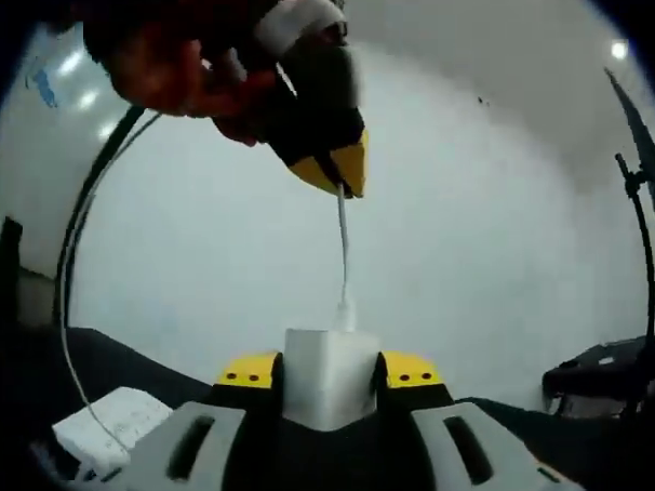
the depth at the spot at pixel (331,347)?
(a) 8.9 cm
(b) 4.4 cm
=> a
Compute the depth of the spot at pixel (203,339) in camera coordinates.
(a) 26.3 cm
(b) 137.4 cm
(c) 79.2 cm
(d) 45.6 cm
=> d
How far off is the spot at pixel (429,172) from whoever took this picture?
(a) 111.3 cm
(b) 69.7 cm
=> b
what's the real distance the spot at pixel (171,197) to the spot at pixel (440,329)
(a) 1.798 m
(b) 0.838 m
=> b
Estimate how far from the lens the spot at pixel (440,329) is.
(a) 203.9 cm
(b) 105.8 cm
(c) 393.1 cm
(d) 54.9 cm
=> d
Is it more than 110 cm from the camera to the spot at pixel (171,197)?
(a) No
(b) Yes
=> a
